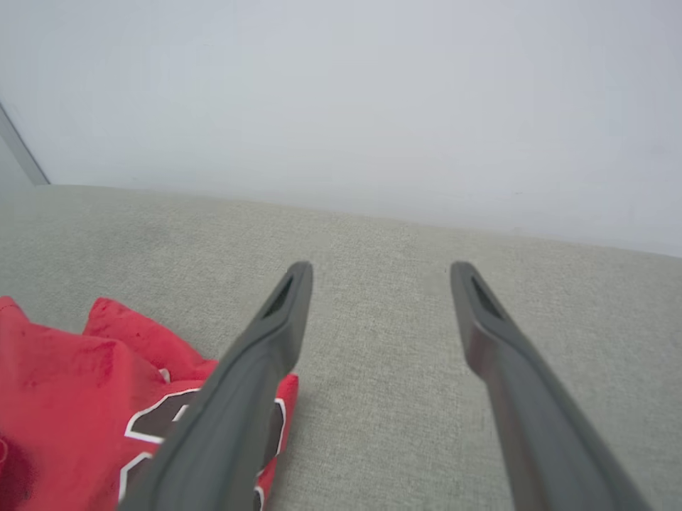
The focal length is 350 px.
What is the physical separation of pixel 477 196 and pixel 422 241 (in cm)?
20.7

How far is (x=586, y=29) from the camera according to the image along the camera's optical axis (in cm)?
37.1

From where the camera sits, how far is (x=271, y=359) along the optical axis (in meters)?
0.079

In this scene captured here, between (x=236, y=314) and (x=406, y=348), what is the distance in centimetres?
15.0

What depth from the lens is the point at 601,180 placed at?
461 mm

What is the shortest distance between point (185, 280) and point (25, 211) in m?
0.353

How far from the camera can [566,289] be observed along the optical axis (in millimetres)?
312

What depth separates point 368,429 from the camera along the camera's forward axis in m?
0.225

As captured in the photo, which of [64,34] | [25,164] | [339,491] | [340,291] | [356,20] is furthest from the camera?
[25,164]

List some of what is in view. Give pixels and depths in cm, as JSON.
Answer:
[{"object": "garment", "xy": [51, 404], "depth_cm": 21.3}]

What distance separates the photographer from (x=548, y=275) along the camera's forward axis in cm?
33.1

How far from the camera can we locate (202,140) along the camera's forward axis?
2.132 ft

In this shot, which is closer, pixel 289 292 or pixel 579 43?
pixel 289 292

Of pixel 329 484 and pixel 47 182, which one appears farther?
pixel 47 182

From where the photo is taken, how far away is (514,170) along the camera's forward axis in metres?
0.495

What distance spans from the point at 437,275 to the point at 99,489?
0.285 m

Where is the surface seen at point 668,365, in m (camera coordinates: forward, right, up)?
(0.240, 0.254, -0.086)

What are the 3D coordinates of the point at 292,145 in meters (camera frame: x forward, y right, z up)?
(0.594, -0.081, 0.186)
